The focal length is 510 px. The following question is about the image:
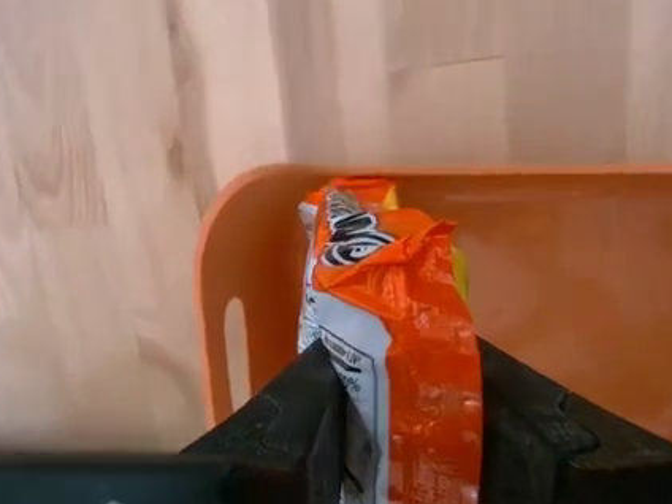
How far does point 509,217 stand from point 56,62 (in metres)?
0.22

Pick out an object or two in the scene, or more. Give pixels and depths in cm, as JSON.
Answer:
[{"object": "orange tray", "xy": [598, 290], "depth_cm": 22.5}]

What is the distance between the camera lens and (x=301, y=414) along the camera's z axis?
0.07 metres

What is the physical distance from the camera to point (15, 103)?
0.813 ft

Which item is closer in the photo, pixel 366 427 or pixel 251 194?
pixel 366 427

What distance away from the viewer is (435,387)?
0.07 m

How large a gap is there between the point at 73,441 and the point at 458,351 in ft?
0.95

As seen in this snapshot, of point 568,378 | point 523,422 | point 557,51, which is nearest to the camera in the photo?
point 523,422

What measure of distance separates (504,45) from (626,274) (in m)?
0.11

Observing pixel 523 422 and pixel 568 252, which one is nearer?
pixel 523 422

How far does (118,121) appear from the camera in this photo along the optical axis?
242mm

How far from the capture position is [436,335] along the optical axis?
0.07 meters

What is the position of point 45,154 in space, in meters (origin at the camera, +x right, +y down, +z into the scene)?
(-0.141, -0.047, 0.252)

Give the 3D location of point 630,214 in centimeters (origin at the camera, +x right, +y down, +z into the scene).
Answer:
(12.6, -1.6, 21.6)

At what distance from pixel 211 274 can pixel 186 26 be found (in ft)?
0.39

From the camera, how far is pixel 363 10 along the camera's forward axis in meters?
0.21

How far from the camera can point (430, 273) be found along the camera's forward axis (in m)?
0.08

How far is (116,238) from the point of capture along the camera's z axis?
0.26 meters
